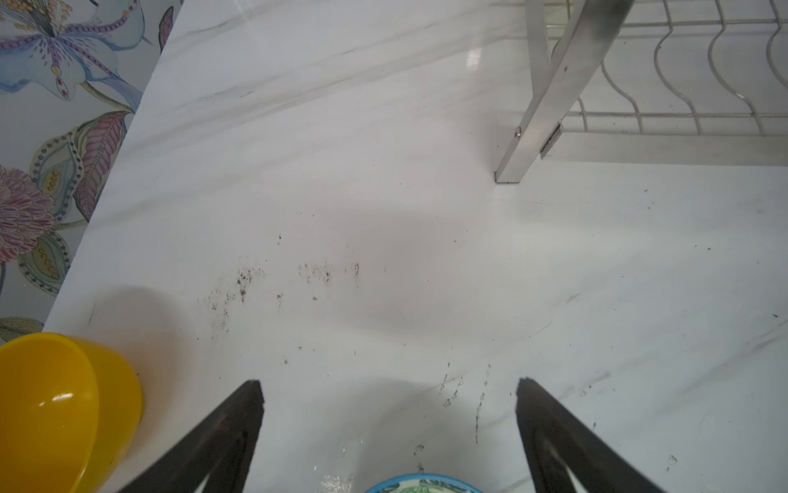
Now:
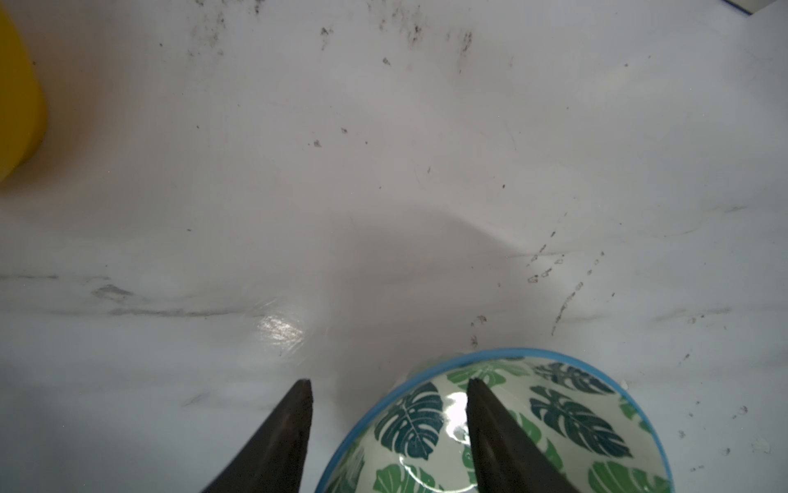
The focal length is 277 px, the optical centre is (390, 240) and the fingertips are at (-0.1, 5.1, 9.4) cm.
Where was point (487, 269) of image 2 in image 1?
[412, 407]
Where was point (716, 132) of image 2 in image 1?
[532, 255]
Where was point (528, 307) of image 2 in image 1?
[450, 425]
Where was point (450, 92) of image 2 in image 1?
[355, 301]
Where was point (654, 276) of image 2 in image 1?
[536, 368]
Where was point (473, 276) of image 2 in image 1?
[404, 415]
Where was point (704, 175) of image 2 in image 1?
[538, 284]
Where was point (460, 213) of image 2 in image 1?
[382, 373]
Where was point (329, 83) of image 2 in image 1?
[287, 323]
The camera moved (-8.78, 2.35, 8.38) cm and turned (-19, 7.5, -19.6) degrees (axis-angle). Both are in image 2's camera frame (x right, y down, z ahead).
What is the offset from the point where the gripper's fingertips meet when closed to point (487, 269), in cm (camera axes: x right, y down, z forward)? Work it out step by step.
In image 1: (412, 407)
Lens distortion: small
Without the rotation = (412, 407) rotated by (19, -7.5, 19.6) degrees = (339, 294)
Parallax in x = 339 − 487 = -148 px
Pixels from centre = 339 − 390 = -51 px
Depth = (focal length × move right − pixels from centre × move ahead) / parallax = (277 × (-8.78) − (-51) × 8.38) / (-148) = (-2432.06 − (-427.38)) / (-148) = -2004.68 / (-148) = 13.5 cm
Right of the camera = (x − centre x) × depth / focal length = (487 − 390) × 13.5 / 277 = 4.7 cm
Down from the camera = (y − centre y) × depth / focal length = (269 − 240) × 13.5 / 277 = 1.4 cm
Offset = (right, down, depth) − fingertips = (4.7, 1.4, 13.5) − (-0.1, 5.1, 9.4) = (4.8, -3.7, 4.1) cm
Would closing now pinch that exact spot? no
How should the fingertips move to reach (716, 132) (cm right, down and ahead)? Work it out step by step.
In image 1: (532, 255)
Lens distortion: small
Without the rotation = (532, 255) rotated by (19, -7.5, 19.6) degrees = (493, 204)
Parallax in x = 493 − 716 = -223 px
Pixels from centre = 493 − 390 = 103 px
Depth = (focal length × move right − pixels from centre × move ahead) / parallax = (277 × (-8.78) − 103 × 8.38) / (-223) = (-2432.06 − 863.14) / (-223) = -3295.2 / (-223) = 14.8 cm
Right of the camera ≈ 17.5 cm
Down from the camera ≈ -5.4 cm
Offset = (right, down, depth) − fingertips = (17.5, -5.4, 14.8) − (-0.1, 5.1, 9.4) = (17.6, -10.5, 5.4) cm
Would closing now pinch that exact spot? no
